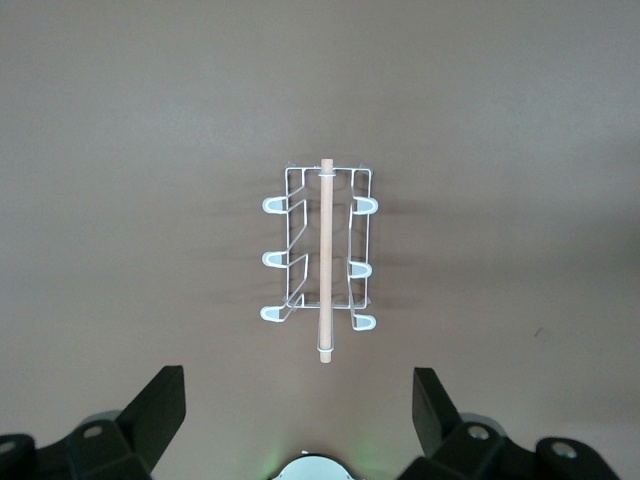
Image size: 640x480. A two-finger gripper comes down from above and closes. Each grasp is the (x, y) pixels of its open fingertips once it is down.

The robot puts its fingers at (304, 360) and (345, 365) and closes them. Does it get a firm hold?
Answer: No

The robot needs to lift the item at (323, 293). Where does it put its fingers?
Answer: [[313, 261], [339, 261]]

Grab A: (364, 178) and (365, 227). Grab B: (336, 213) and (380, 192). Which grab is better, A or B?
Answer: A

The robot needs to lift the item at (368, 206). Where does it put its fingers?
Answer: [[364, 186], [364, 218]]

